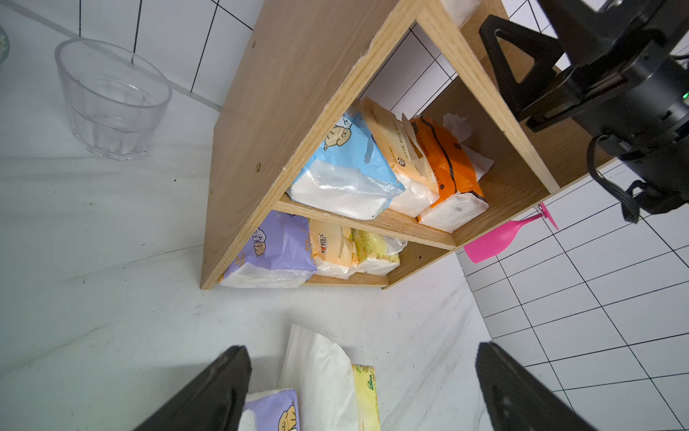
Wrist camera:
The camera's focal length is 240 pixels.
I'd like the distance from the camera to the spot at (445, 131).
0.368 m
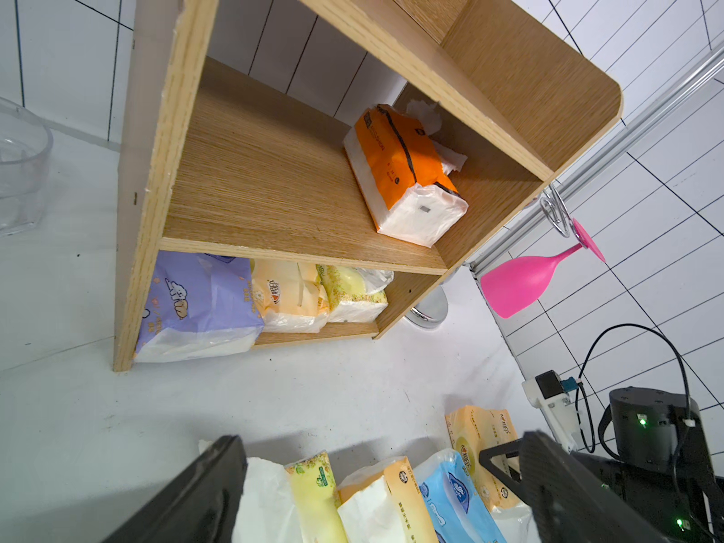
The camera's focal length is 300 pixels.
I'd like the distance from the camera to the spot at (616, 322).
0.651 m
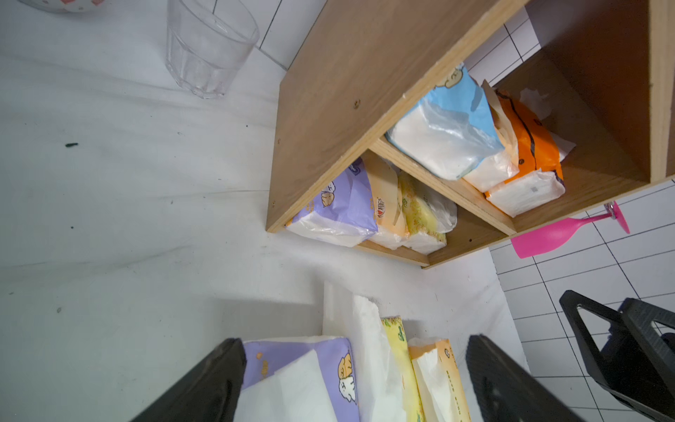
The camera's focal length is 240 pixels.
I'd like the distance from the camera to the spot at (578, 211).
0.312 m
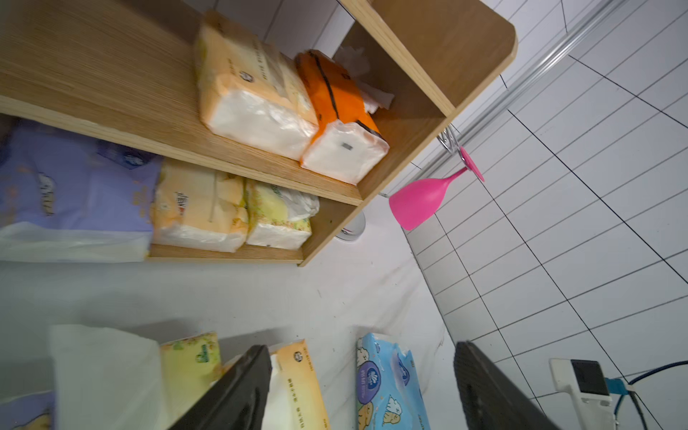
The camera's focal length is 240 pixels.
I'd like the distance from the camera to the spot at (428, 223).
0.828 m
